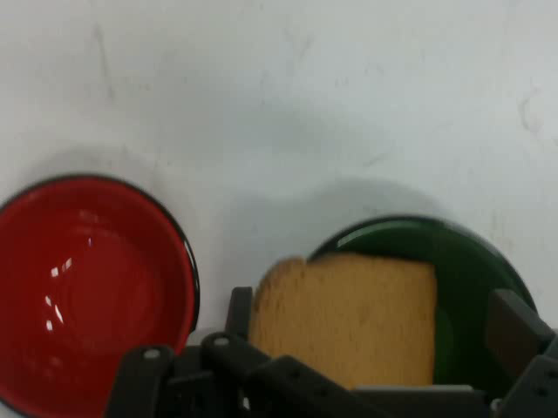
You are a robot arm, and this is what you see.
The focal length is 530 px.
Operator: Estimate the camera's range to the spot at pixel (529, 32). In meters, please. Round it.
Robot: Estimated at 0.29 m.
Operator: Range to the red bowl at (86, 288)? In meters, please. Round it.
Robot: The depth is 0.27 m.
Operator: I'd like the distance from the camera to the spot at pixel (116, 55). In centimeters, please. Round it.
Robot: Around 29 cm.
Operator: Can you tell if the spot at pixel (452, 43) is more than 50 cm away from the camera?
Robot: no
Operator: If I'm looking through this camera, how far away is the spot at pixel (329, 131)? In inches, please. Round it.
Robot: About 11 in.
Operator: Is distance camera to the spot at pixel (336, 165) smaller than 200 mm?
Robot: no
